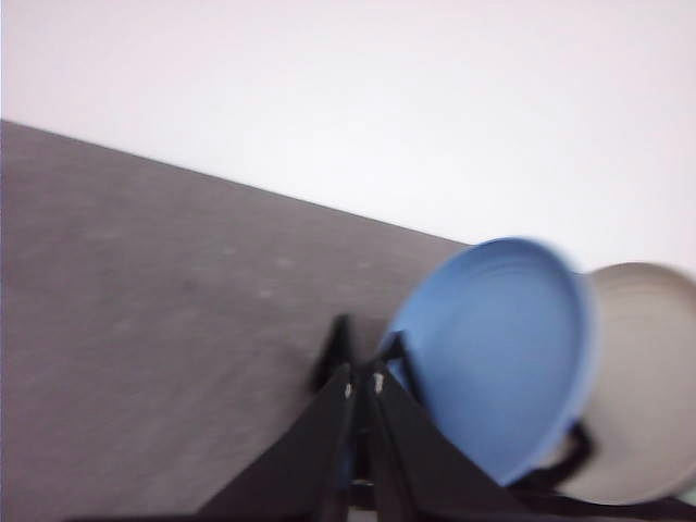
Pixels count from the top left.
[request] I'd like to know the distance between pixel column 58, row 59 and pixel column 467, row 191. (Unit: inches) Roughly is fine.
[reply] approx. 23 in
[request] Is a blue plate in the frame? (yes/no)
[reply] yes
